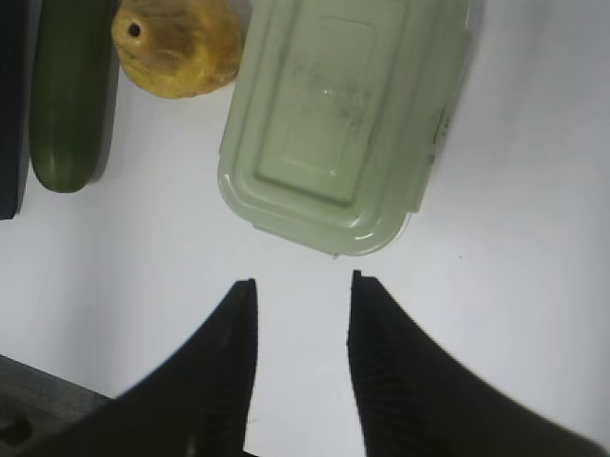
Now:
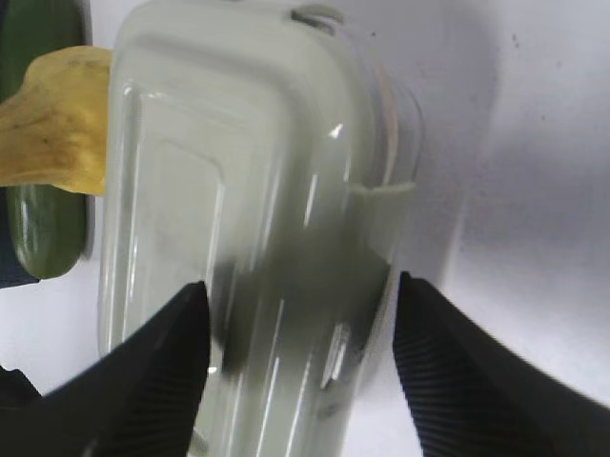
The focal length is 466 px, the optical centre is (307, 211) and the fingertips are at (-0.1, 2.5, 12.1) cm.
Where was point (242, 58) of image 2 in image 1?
out of view
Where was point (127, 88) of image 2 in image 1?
out of view
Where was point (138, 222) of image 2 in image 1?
[290, 73]
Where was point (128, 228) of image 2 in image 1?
[279, 79]
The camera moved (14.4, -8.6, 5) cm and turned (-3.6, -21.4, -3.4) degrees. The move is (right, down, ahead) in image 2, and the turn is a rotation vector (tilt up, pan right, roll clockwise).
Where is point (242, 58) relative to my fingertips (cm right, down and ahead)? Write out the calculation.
Same point in image 1: out of view, so can't triangulate
Estimated depth: about 10.7 cm
Right of the camera = (x - centre x) * depth / focal length = (242 - 307) * 10.7 / 466 = -1.5 cm
Down from the camera = (y - centre y) * depth / focal length = (58 - 211) * 10.7 / 466 = -3.5 cm
From the fingertips = (right, down, depth) - fingertips = (-1.5, -3.5, 10.7) - (-0.1, 2.5, 12.1) = (-1.4, -6.0, -1.4) cm
If I closed now, would that point be between the fingertips? no
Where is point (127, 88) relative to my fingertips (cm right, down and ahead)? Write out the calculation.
Same point in image 1: out of view, so can't triangulate
Estimated depth: about 13.8 cm
Right of the camera = (x - centre x) * depth / focal length = (127 - 307) * 13.8 / 466 = -5.3 cm
Down from the camera = (y - centre y) * depth / focal length = (88 - 211) * 13.8 / 466 = -3.6 cm
From the fingertips = (right, down, depth) - fingertips = (-5.3, -3.6, 13.8) - (-0.1, 2.5, 12.1) = (-5.2, -6.1, 1.7) cm
If I closed now, would that point be between the fingertips? no
